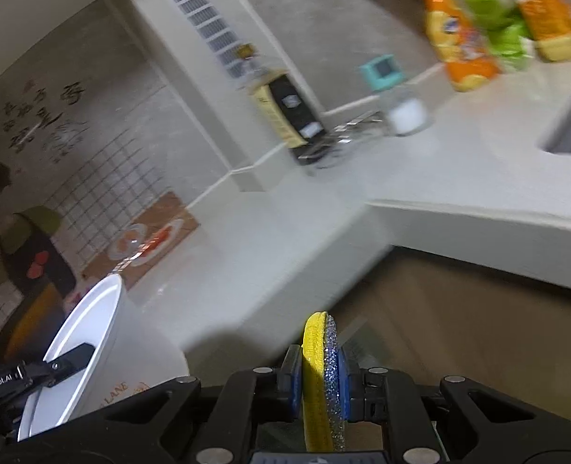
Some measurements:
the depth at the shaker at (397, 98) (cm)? 45.3 centimetres
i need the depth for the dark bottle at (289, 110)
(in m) 0.620 metres
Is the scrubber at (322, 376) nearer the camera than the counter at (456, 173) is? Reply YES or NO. YES
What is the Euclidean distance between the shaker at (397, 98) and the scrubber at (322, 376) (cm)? 44.5 centimetres
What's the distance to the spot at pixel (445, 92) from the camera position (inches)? 20.0 inches
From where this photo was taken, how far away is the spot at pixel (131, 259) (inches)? 31.6 inches
